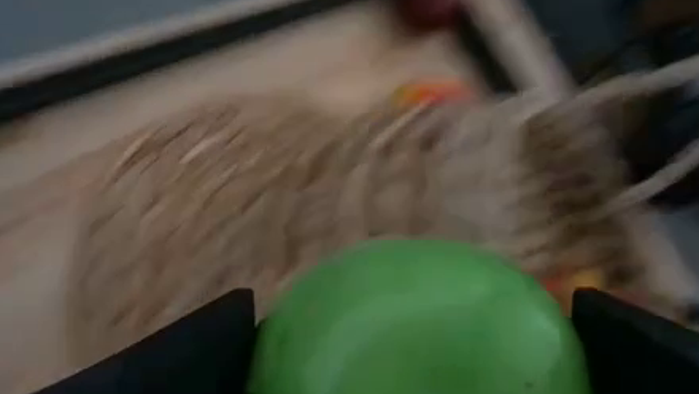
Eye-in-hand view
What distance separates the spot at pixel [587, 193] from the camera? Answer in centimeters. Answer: 39.9 cm, roughly.
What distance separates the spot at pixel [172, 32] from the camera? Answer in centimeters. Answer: 44.8 cm, roughly.
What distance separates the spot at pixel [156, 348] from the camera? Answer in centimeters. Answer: 7.4 cm, roughly.
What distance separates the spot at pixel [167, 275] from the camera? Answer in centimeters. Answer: 38.2 cm, roughly.
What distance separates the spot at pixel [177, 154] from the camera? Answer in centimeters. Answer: 42.0 cm, roughly.
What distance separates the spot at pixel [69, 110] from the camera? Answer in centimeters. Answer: 39.1 cm, roughly.
